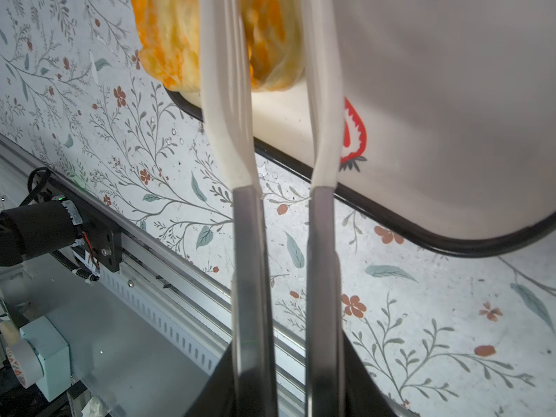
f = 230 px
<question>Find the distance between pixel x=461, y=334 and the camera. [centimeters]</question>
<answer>14.1 cm.</answer>
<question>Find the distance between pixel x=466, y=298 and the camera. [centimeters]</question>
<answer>13.4 cm.</answer>
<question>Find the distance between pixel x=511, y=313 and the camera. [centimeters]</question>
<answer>12.5 cm.</answer>
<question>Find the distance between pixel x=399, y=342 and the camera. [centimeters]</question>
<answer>16.2 cm.</answer>
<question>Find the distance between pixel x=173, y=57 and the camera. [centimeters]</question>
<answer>13.7 cm.</answer>
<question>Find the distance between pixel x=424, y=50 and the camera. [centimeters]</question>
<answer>11.2 cm.</answer>
